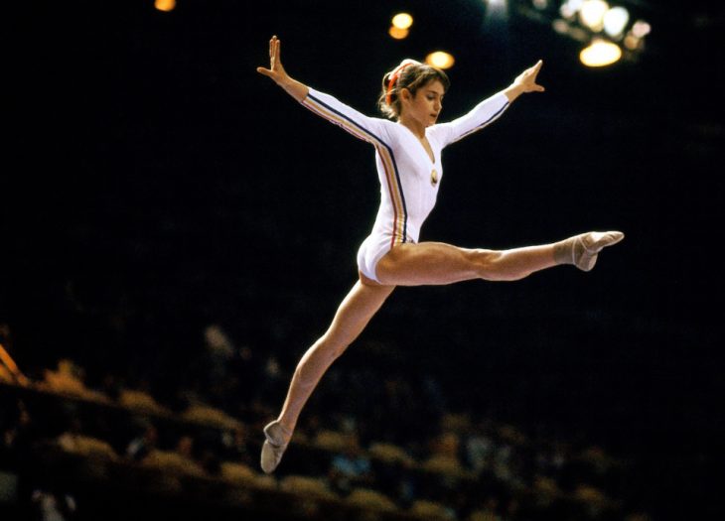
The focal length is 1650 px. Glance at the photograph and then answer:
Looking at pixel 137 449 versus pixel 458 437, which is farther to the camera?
pixel 458 437

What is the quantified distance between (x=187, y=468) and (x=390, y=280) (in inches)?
228

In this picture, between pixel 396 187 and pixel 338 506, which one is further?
pixel 338 506

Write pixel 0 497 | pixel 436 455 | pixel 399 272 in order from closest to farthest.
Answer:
pixel 399 272 < pixel 0 497 < pixel 436 455

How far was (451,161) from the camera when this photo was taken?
17.7 metres

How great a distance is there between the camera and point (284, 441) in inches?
296

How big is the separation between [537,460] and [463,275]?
10.1 metres

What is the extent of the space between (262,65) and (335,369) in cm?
311

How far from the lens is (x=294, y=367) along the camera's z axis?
1588 cm

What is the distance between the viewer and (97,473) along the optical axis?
36.5 feet

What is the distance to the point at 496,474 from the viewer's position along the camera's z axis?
1541 cm

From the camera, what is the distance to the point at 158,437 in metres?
12.4

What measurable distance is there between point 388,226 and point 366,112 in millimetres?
9314

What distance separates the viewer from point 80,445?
449 inches

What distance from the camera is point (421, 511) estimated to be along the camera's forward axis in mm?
13781

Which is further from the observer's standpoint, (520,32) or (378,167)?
(520,32)

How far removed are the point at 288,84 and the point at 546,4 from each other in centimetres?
722

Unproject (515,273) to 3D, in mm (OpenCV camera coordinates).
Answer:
(580, 49, 6246)

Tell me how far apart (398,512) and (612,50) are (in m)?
4.21

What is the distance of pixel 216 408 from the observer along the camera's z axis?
13.7 meters

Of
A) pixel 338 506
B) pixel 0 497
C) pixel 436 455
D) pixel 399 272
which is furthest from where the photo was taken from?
pixel 436 455

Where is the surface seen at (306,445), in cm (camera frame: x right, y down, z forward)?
(-43, 143, 1277)

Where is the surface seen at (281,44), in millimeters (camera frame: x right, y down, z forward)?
(-713, -1906, 14562)
